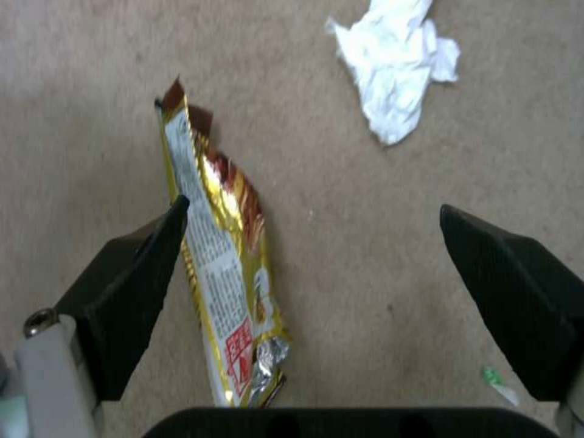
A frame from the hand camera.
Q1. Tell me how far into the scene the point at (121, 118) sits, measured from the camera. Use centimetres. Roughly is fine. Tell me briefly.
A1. From the viewpoint of this photo, the point at (121, 118) is 23 cm away.

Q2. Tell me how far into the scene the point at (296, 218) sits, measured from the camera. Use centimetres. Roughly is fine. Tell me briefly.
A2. From the viewpoint of this photo, the point at (296, 218) is 21 cm away.

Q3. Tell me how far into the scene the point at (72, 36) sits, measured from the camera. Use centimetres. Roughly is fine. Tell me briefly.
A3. From the viewpoint of this photo, the point at (72, 36) is 26 cm away.

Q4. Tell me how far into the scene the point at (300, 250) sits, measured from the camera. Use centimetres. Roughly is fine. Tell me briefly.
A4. From the viewpoint of this photo, the point at (300, 250) is 20 cm away.

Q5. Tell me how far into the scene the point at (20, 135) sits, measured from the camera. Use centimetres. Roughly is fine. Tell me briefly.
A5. From the viewpoint of this photo, the point at (20, 135) is 23 cm away.

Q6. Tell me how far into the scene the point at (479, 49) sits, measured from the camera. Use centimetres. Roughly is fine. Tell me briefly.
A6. From the viewpoint of this photo, the point at (479, 49) is 24 cm away.

